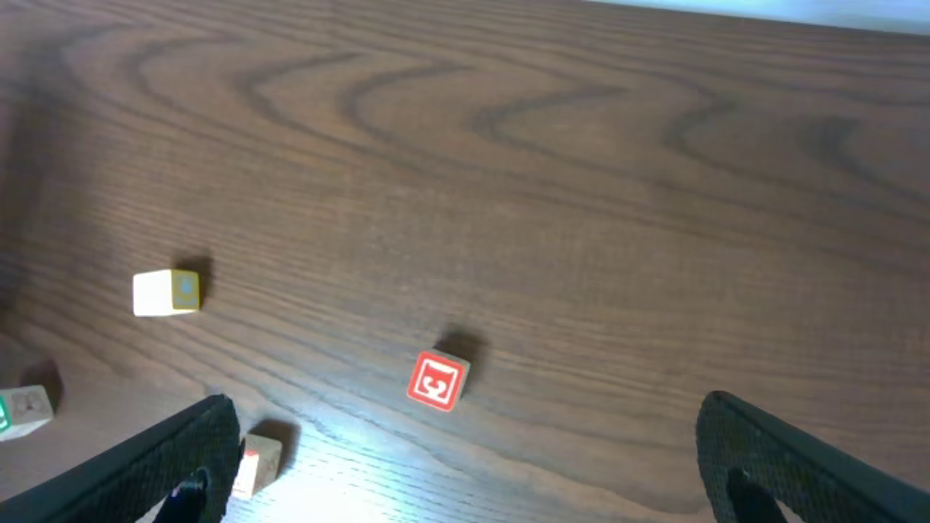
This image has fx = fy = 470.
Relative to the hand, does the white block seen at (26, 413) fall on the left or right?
left
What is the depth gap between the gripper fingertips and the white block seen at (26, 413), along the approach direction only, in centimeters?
19.6
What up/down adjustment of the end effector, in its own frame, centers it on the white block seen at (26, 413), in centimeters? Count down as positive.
17.9
